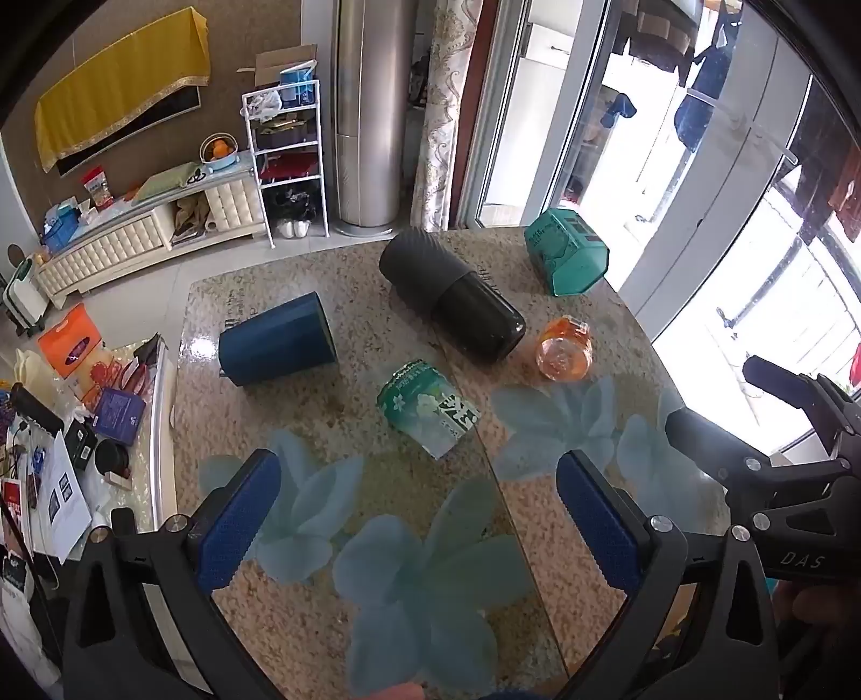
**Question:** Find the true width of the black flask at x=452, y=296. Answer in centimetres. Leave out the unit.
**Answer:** 7.1

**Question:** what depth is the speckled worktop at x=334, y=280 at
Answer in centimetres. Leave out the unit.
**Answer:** 42.5

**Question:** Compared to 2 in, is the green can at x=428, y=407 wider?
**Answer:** Yes

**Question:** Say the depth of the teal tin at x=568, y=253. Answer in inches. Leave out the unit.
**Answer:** 15.1

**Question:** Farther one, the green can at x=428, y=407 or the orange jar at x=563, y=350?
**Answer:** orange jar

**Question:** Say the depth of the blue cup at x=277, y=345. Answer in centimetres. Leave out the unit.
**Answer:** 29.3

